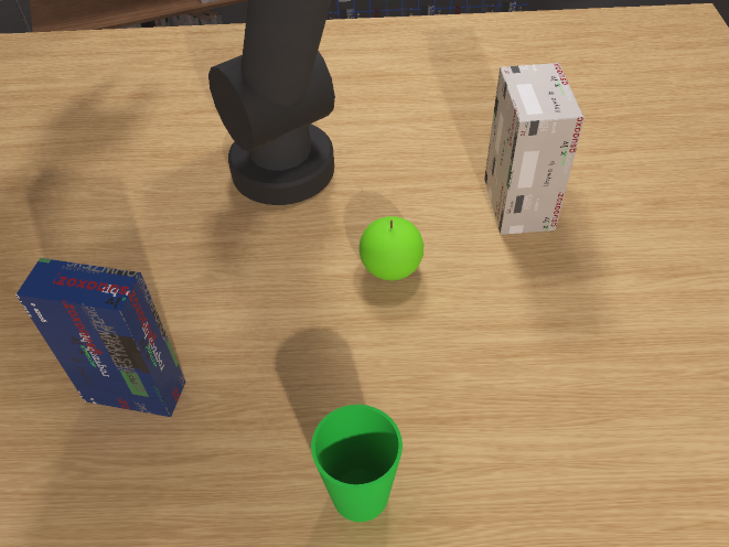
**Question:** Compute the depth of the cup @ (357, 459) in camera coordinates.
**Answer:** Approximately 61.3 centimetres.

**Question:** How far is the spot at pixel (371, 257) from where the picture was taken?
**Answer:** Approximately 73.0 centimetres.

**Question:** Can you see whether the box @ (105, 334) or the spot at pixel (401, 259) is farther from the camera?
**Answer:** The spot at pixel (401, 259).

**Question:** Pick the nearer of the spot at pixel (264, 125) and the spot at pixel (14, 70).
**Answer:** The spot at pixel (264, 125).

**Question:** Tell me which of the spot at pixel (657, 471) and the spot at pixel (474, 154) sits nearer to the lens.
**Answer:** The spot at pixel (657, 471).

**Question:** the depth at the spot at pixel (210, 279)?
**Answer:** Approximately 77.5 centimetres.

